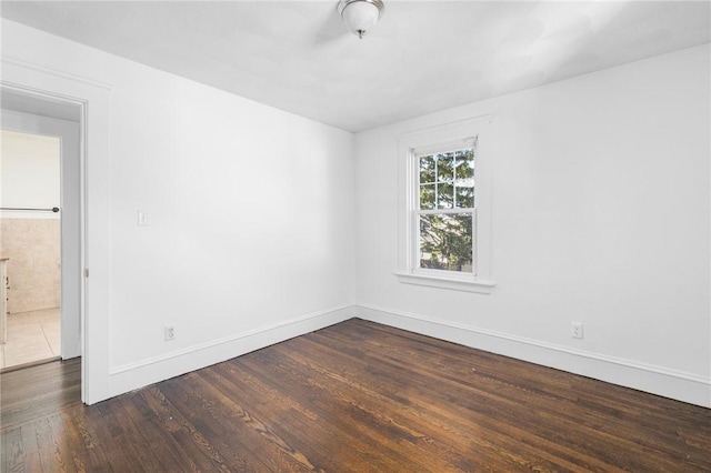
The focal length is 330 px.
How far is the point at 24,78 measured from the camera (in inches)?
83.9

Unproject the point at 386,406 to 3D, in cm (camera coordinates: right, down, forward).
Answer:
(22, 122, 238)

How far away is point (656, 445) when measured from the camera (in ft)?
6.38

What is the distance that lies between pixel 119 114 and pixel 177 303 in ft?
5.12

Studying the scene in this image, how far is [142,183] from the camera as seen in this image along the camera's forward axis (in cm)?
266

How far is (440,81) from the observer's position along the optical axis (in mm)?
2967

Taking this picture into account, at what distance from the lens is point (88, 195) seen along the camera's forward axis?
240 centimetres

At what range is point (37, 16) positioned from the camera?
2037 millimetres

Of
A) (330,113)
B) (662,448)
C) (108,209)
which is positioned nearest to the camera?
(662,448)

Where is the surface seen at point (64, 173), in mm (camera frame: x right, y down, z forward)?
(-2789, -603, 3203)

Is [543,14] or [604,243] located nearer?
[543,14]

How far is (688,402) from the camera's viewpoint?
240 cm

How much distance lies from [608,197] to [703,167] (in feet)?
1.87

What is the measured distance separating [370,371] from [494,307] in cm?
142

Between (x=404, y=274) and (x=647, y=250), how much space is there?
2.25m

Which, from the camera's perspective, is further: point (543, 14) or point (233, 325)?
point (233, 325)

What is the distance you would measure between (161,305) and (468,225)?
10.1ft

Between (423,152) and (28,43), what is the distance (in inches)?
136

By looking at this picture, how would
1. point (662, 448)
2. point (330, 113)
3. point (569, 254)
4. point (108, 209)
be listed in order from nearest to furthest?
point (662, 448) < point (108, 209) < point (569, 254) < point (330, 113)

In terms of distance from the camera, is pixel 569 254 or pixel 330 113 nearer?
pixel 569 254

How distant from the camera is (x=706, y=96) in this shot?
2359mm

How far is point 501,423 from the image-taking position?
7.10 feet

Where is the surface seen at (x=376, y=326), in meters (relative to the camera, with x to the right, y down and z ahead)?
(0.26, 1.14, 4.21)
